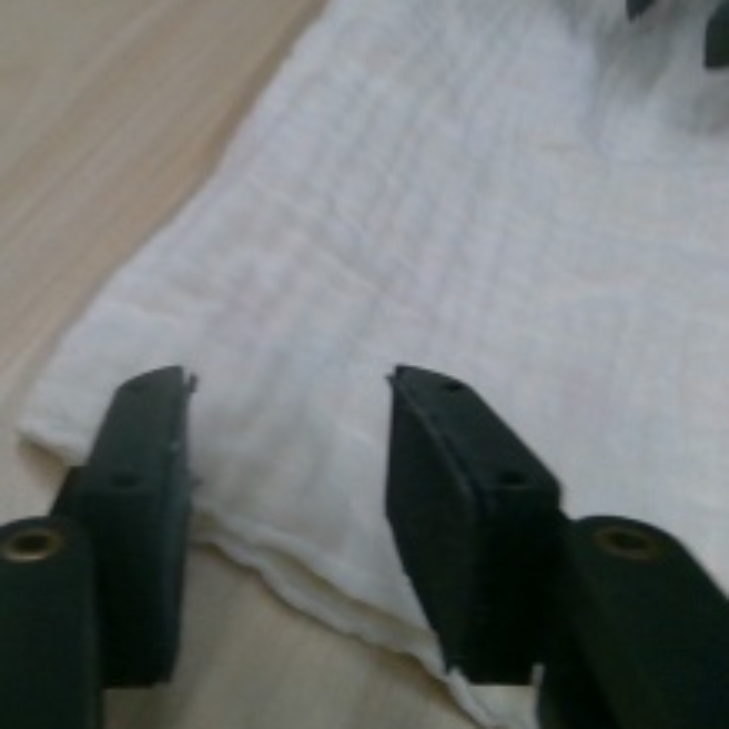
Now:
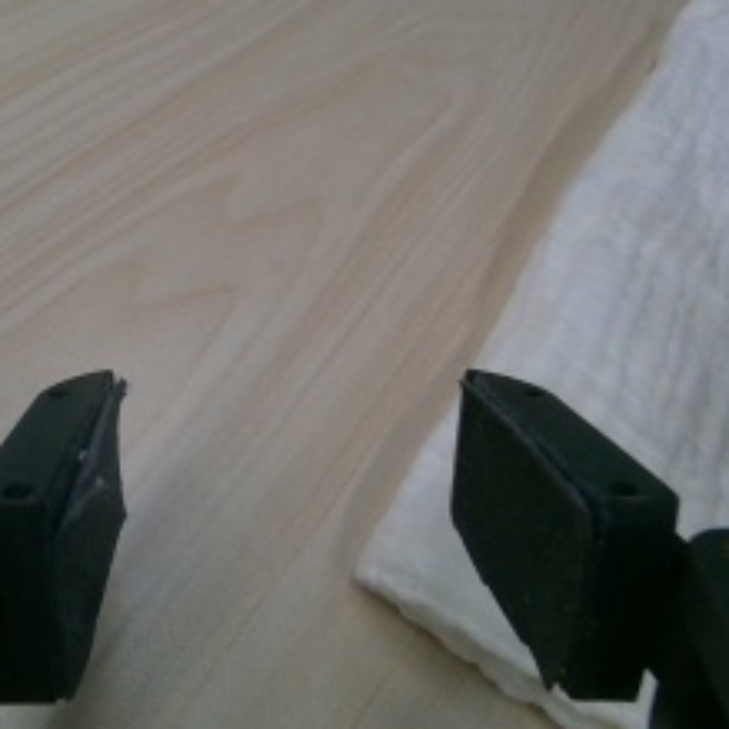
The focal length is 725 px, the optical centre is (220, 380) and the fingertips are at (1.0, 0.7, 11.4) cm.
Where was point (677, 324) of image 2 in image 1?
[401, 156]
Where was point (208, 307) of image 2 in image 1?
out of view
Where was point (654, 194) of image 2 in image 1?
[384, 31]
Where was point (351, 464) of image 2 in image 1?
[30, 320]
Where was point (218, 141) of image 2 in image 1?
out of view
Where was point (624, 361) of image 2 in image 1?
[332, 191]
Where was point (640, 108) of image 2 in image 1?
out of view
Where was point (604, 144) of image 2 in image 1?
out of view
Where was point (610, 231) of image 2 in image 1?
[334, 68]
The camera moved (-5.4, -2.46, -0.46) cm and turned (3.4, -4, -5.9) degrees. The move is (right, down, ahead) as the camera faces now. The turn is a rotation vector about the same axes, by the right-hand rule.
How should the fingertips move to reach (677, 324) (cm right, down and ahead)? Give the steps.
In image 1: (401, 156)
Lens distortion: small
Without the rotation = (401, 156) rotated by (-3.4, 4, 5.9) degrees = (473, 220)
Disparity in x = 473 - 677 = -204 px
Pixels from centre = 473 - 220 = 253 px
Depth = (focal length × move right - pixels from centre × move ahead) / disparity = (725 × (-5.4) - 253 × (-0.46)) / (-204) = (-3915 - (-116.38)) / (-204) = -3798.62 / (-204) = 18.6 cm
Right of the camera = (x - centre x) × depth / focal length = (677 - 220) × 18.6 / 725 = 11.7 cm
Down from the camera = (y - centre y) × depth / focal length = (324 - 380) × 18.6 / 725 = -1.4 cm
Offset = (right, down, depth) - fingertips = (11.7, -1.4, 18.6) - (1.0, 0.7, 11.4) = (10.7, -2.1, 7.2) cm
Between the fingers? no
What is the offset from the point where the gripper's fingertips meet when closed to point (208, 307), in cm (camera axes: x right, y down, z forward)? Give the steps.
In image 1: out of view, so can't triangulate
Estimated depth ≈ 16.8 cm
Right of the camera = (x - centre x) × depth / focal length = (208 - 220) × 16.8 / 725 = -0.3 cm
Down from the camera = (y - centre y) × depth / focal length = (307 - 380) × 16.8 / 725 = -1.7 cm
Offset = (right, down, depth) - fingertips = (-0.3, -1.7, 16.8) - (1.0, 0.7, 11.4) = (-1.3, -2.4, 5.4) cm
Between the fingers? no
